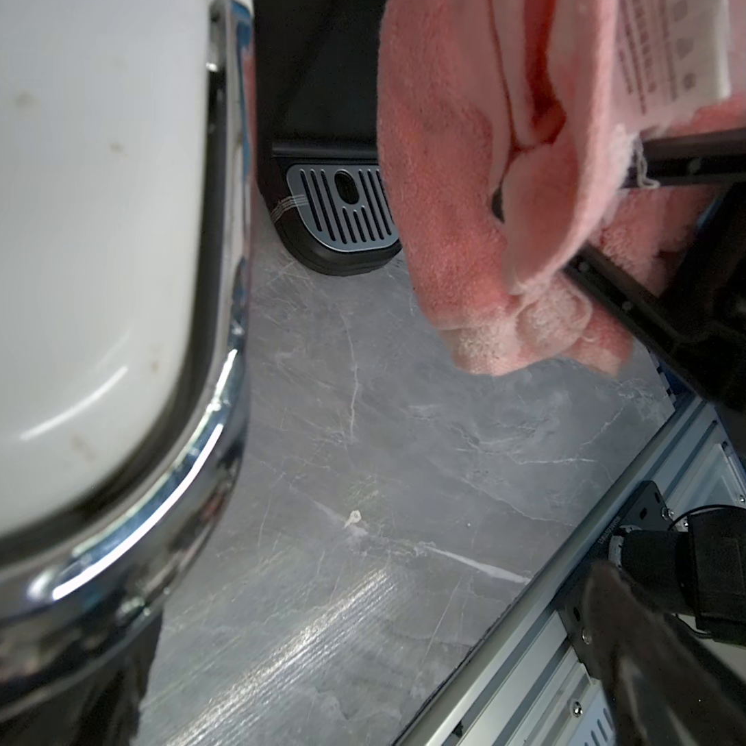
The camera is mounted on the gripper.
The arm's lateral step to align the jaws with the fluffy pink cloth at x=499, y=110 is 32 millimetres right.
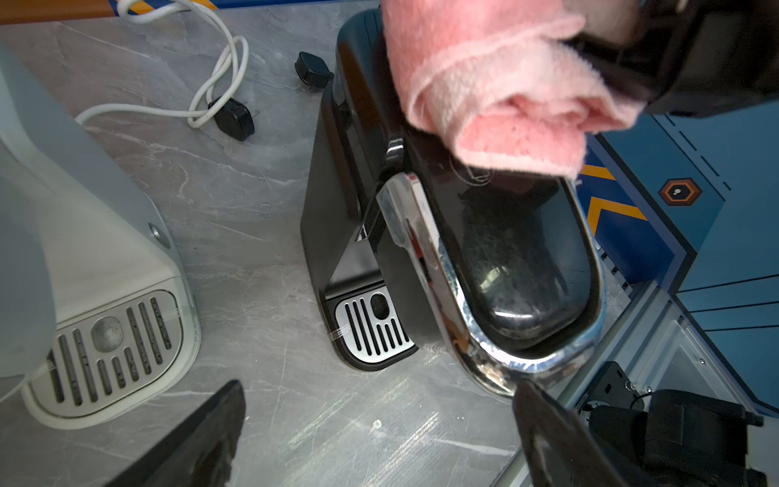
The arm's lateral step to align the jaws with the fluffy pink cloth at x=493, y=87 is 37 millimetres right.
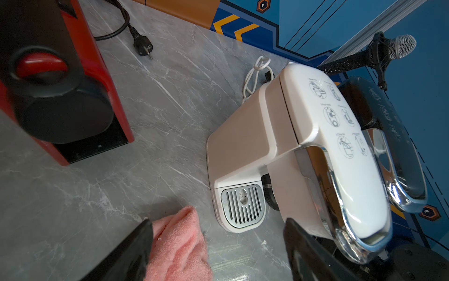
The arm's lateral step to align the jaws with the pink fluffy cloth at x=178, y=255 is 58 millimetres left.
